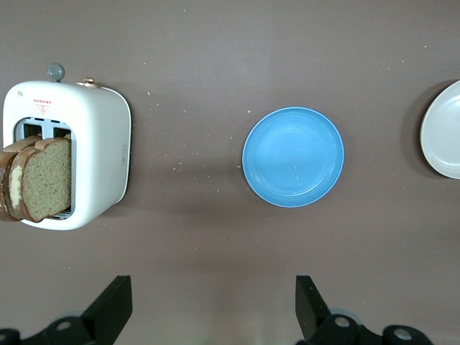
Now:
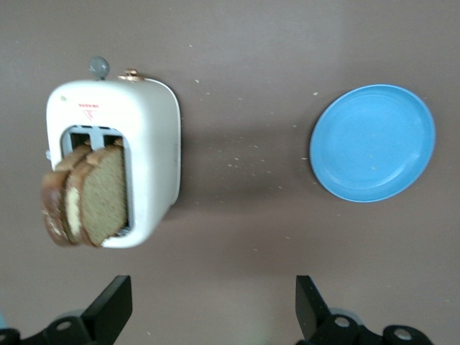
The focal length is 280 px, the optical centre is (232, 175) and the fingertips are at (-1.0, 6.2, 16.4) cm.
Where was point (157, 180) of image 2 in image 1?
[100, 171]
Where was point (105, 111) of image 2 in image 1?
[56, 107]
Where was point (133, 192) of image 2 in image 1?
[76, 179]
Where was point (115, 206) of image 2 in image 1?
[58, 189]
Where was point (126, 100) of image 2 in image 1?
[76, 100]
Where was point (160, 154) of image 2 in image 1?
[106, 150]
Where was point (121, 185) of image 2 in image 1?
[66, 172]
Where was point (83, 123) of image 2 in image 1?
[36, 116]
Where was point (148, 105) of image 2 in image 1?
[96, 106]
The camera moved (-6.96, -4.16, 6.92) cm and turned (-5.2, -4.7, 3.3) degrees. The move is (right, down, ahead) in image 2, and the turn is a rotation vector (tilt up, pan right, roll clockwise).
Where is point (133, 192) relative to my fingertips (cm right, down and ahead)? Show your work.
In image 1: (76, 179)
Lens distortion: small
Corrected for the turn = (76, 179) rotated by (5.2, 4.7, -3.3) degrees = (104, 162)
Shift in y = 162 - 192 = -30 px
Pixels from centre = 162 - 175 = -13 px
Depth = (focal length · move down - pixels from centre · move ahead) / shift = (280 · (-4.16) - (-13) · 6.92) / (-30) = (-1164.8 - (-89.96)) / (-30) = -1074.84 / (-30) = 35.8 cm
Right of the camera = (x - centre x) · depth / focal length = (133 - 232) · 35.8 / 280 = -12.7 cm
Down from the camera = (y - centre y) · depth / focal length = (192 - 175) · 35.8 / 280 = 2.2 cm
Offset = (right, down, depth) - fingertips = (-12.7, 2.2, 35.8) - (-1.0, 6.2, 16.4) = (-11.7, -4.0, 19.4) cm
Would closing now pinch that exact spot? no
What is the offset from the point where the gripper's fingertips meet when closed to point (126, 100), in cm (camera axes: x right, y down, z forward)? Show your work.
In image 1: (76, 100)
Lens distortion: small, but the point shifts too little to triangulate reliably
Depth ≈ 32.2 cm
Right of the camera = (x - centre x) · depth / focal length = (126 - 232) · 32.2 / 280 = -12.2 cm
Down from the camera = (y - centre y) · depth / focal length = (100 - 175) · 32.2 / 280 = -8.6 cm
Offset = (right, down, depth) - fingertips = (-12.2, -8.6, 32.2) - (-1.0, 6.2, 16.4) = (-11.2, -14.8, 15.8) cm
Would closing now pinch that exact spot? no
